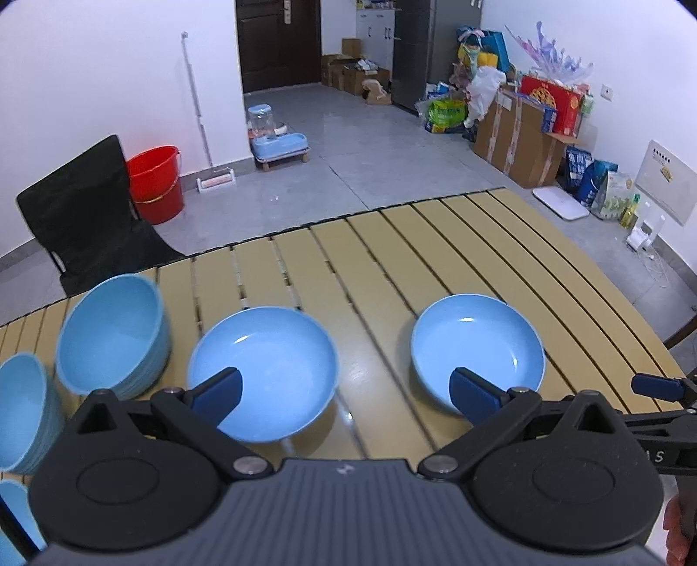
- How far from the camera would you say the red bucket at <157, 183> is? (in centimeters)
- That's 117.4 centimeters.
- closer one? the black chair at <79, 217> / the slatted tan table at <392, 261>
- The slatted tan table is closest.
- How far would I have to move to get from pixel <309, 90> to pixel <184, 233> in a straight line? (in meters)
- Looks like 2.666 meters.
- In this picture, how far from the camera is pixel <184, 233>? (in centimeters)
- Its depth is about 127.7 centimeters.
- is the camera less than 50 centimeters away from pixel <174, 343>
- Yep
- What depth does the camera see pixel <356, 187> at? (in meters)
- The depth is 1.494 meters.
